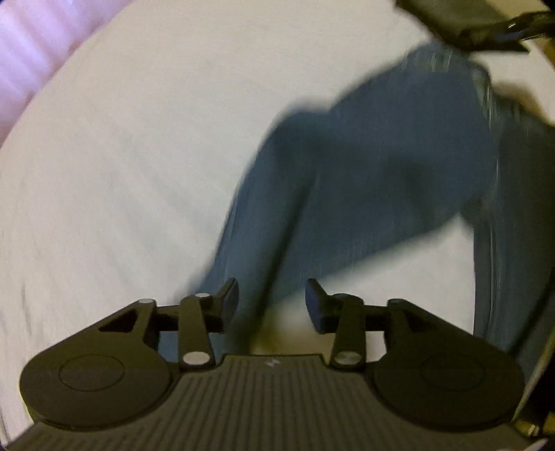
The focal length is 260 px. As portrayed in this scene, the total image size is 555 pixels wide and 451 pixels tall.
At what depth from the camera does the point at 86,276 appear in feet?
0.97

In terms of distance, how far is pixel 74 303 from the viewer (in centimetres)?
28.6

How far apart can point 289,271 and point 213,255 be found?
83 mm

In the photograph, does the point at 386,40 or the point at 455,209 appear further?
the point at 386,40

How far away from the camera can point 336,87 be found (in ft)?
1.01

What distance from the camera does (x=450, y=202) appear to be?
0.23m

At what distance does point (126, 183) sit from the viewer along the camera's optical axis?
32.9 centimetres

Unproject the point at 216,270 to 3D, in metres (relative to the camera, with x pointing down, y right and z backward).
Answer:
(0.045, -0.060, -0.264)

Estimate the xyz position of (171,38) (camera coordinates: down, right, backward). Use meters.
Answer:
(-0.430, -0.235, -0.447)

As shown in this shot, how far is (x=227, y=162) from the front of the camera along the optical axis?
0.30 metres

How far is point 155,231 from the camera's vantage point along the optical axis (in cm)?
29.5

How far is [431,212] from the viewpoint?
23.4cm

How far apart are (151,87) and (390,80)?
40.2 cm

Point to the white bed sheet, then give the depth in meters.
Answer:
(121, 156), 0.349 meters

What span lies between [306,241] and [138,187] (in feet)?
0.78

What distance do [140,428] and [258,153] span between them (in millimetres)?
288

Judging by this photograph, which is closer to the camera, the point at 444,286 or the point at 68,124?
the point at 444,286

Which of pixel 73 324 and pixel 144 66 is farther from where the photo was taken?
pixel 144 66
